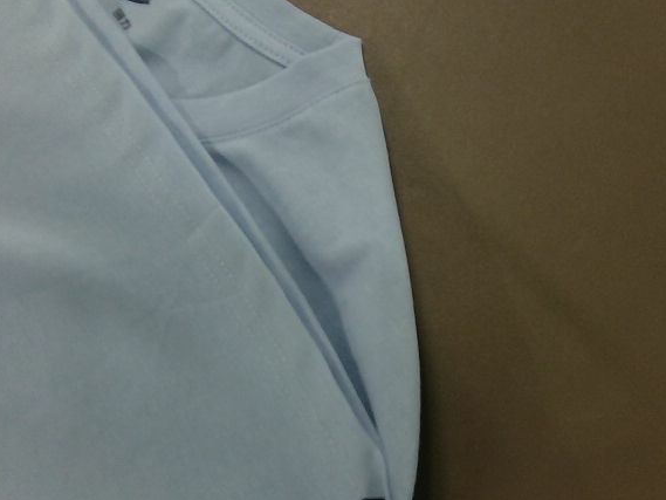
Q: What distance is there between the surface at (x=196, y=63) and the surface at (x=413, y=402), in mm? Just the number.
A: 150
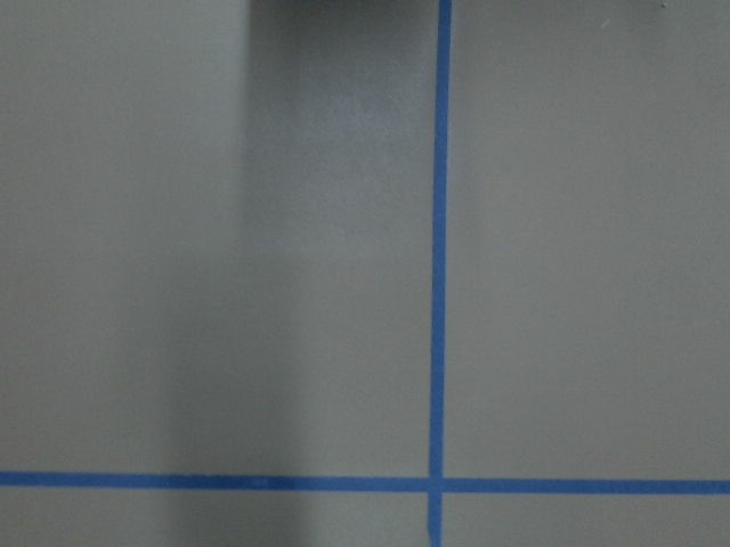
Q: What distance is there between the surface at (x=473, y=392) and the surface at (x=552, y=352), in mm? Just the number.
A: 65
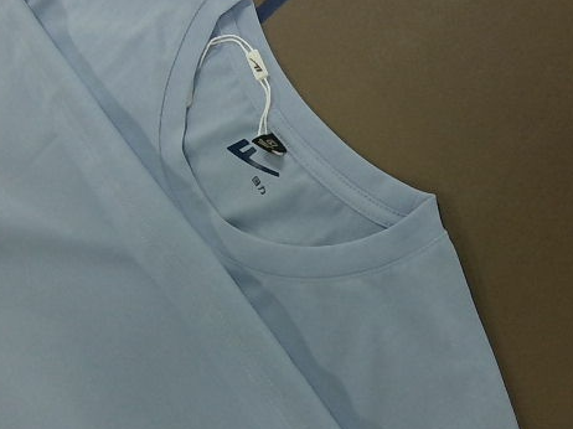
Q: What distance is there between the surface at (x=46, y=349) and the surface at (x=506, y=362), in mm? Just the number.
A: 267
